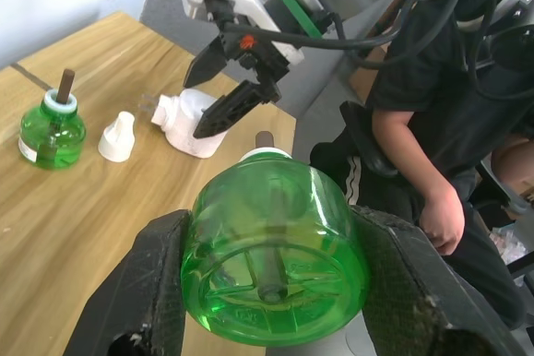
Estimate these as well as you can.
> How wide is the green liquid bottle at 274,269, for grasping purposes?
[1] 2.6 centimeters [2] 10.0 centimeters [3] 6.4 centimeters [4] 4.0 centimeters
[4] 4.0 centimeters
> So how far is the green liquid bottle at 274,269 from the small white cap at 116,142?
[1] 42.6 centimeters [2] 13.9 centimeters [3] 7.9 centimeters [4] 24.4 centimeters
[4] 24.4 centimeters
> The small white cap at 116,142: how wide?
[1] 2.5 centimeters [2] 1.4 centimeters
[1] 2.5 centimeters
